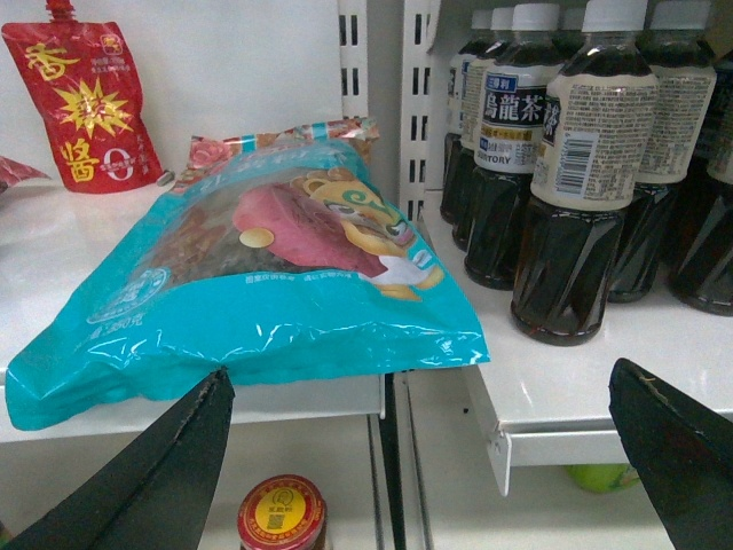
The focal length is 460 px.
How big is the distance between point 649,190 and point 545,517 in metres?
0.330

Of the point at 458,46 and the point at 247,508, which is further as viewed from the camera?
the point at 458,46

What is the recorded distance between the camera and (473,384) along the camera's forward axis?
1.004 ft

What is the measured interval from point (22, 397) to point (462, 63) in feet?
1.403

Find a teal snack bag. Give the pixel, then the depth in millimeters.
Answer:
[252, 285], 219 millimeters

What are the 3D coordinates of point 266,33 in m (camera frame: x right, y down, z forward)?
(-0.113, -0.257, 0.462)

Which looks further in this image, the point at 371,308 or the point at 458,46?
the point at 458,46

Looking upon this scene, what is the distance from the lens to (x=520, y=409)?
27.1 centimetres

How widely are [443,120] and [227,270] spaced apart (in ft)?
1.211

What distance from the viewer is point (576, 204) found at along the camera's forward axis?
10.71 inches

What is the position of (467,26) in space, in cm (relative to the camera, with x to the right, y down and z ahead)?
(9.2, -26.9, 47.2)

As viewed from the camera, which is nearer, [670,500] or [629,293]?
[670,500]

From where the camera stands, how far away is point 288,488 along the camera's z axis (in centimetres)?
39.5

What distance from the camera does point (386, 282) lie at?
232 mm

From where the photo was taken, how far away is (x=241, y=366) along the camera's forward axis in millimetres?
202

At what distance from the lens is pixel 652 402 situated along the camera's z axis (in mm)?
86

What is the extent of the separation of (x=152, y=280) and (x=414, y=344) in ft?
0.477

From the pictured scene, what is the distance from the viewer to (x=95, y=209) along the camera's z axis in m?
0.429
